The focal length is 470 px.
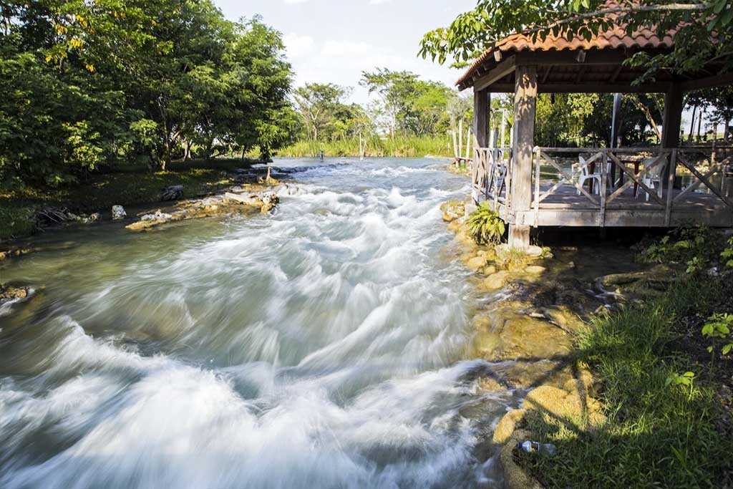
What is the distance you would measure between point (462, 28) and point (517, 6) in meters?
0.60

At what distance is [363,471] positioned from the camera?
157 inches

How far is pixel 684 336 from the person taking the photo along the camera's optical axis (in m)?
4.66

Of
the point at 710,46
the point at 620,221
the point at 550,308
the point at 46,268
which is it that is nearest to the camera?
the point at 710,46

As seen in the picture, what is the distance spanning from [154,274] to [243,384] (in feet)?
16.5

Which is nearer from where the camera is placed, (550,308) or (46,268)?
(550,308)

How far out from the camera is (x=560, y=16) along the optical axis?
4.54m

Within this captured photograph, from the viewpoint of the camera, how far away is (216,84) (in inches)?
816

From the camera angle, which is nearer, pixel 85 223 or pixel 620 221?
pixel 620 221

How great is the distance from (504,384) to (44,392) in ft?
16.3

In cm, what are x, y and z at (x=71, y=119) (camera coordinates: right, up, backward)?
(-871, 368, -1398)

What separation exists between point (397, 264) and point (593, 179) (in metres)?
5.29

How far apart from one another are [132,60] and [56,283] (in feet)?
39.4

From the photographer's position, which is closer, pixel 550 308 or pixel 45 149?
pixel 550 308

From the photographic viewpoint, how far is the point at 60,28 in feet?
47.0

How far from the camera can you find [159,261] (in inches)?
408

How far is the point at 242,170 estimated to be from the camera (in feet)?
93.1

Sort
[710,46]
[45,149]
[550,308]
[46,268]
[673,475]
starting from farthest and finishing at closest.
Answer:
[45,149], [46,268], [550,308], [710,46], [673,475]

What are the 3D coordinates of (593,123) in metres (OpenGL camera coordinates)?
(15.17, 8.10, -31.66)

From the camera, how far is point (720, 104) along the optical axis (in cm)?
2469

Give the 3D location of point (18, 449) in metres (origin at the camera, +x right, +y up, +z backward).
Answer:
(-3.21, -1.90, -4.36)

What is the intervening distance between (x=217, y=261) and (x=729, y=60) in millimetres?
9194

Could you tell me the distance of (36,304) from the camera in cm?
773
